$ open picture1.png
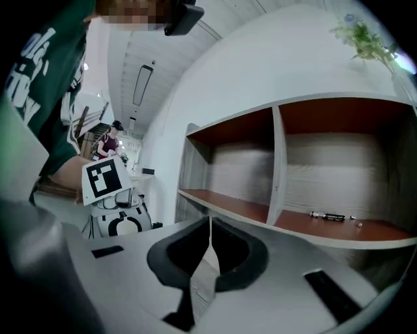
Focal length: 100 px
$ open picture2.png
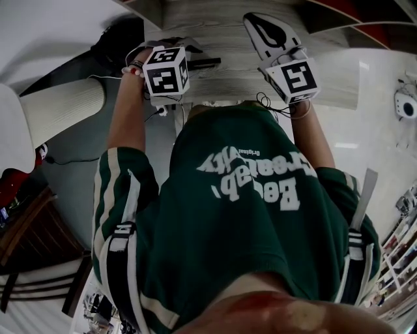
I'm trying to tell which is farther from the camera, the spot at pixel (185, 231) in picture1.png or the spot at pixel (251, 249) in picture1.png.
The spot at pixel (185, 231) in picture1.png
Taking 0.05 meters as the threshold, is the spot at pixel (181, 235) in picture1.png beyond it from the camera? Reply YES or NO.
YES
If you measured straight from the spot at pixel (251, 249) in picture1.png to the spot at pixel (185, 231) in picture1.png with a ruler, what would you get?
~0.052 meters
